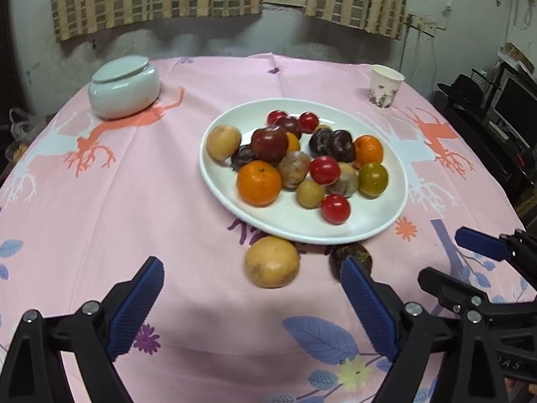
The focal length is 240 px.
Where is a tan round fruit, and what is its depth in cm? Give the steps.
Position in the image: (271, 263)
Edges: (245, 258), (299, 267)
Span in pixels = √((299 - 245)² + (267 - 258)²) = 55 px
Actual span ≈ 4.6 cm
Distance from the camera = focal length × actual span / span in pixels = 240 × 4.6 / 55 = 20.1 cm
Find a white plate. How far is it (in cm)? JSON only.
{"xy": [389, 214], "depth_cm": 22.5}
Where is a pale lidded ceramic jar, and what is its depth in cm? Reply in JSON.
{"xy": [124, 88], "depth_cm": 33.0}
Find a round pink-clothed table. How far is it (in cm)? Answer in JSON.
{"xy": [94, 218], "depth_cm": 22.7}
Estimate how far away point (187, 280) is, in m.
0.198
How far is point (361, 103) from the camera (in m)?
0.433
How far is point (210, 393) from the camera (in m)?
0.134
